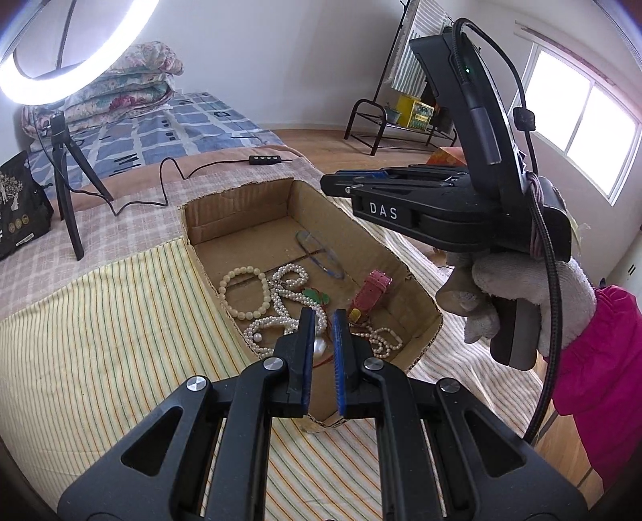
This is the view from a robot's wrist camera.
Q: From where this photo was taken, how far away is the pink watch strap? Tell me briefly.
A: Roughly 21.6 cm from the viewpoint.
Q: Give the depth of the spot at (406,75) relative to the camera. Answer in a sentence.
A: Its depth is about 143.1 cm.
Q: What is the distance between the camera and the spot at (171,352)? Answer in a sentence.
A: It's roughly 18.1 cm from the lens.
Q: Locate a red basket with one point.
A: I don't see a red basket.
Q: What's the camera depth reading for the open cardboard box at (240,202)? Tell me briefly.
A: Depth: 28.9 cm.
